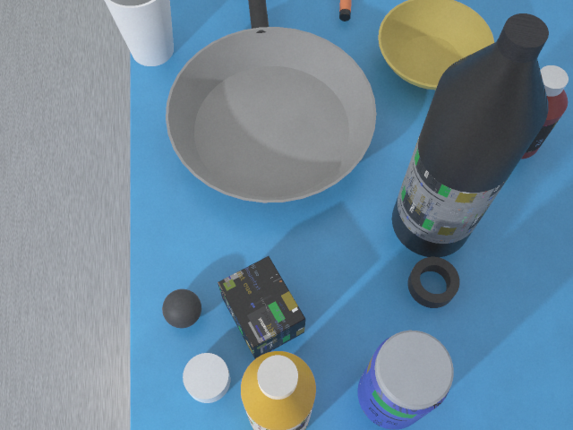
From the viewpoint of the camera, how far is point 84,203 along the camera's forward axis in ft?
5.157

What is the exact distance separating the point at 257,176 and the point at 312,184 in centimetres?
6.4

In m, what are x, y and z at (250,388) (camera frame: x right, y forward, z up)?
(-0.028, 0.496, -0.136)

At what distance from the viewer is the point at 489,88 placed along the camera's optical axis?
460mm

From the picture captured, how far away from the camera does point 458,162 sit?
1.698 ft

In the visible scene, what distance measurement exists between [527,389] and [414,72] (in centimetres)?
39.7

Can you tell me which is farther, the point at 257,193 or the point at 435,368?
the point at 257,193

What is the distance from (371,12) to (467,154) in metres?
0.406

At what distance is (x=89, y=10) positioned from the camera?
1839 millimetres

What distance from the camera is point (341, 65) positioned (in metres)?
0.763

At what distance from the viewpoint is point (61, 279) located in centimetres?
148.8

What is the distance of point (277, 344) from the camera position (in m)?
0.639

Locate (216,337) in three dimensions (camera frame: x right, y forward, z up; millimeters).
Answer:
(-73, 655, -126)

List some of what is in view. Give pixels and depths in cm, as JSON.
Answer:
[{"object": "bottle", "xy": [473, 139], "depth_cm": 48.4}, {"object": "box", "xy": [262, 306], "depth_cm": 61.4}]

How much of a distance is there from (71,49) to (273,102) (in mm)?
1207

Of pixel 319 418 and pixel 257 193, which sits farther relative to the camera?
pixel 257 193

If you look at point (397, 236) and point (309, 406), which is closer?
point (309, 406)

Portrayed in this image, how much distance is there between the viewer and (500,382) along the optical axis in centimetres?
63.6
